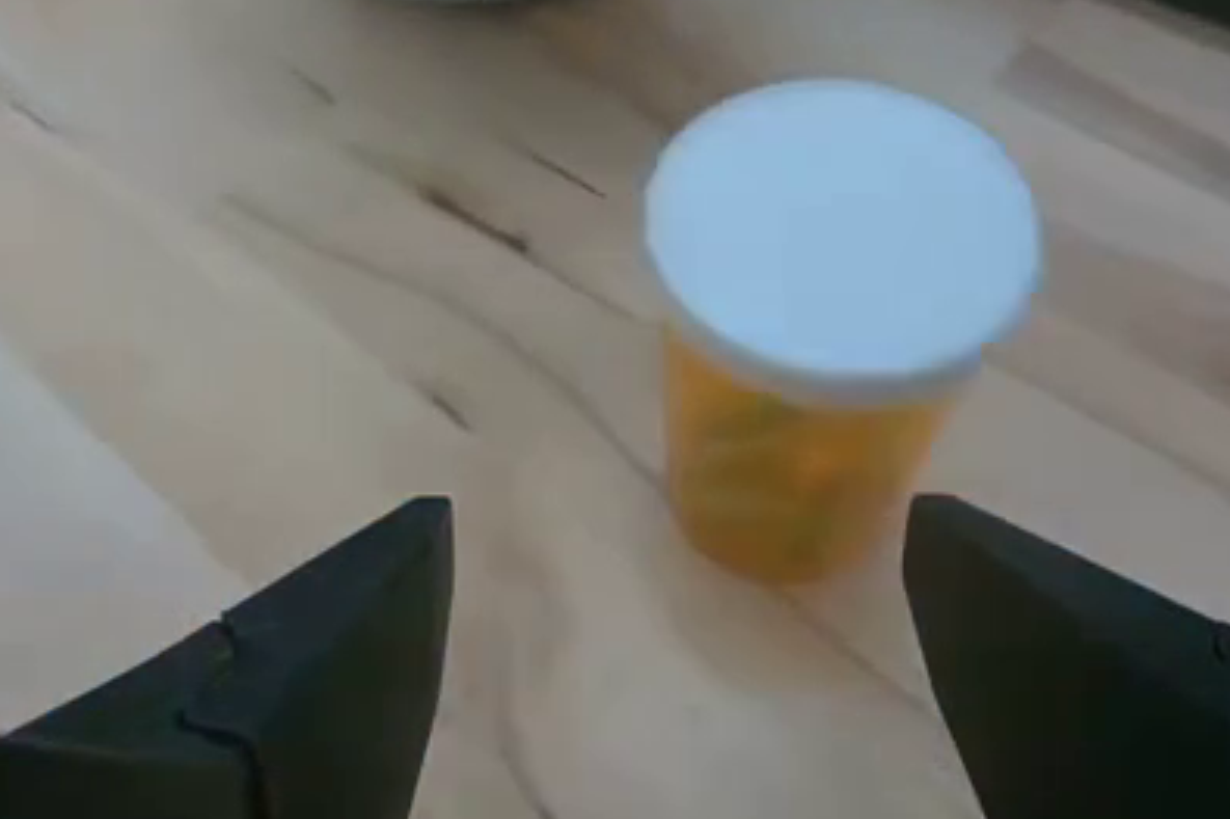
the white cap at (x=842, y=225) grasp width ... 4.3 centimeters
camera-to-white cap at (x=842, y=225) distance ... 11.4 centimeters
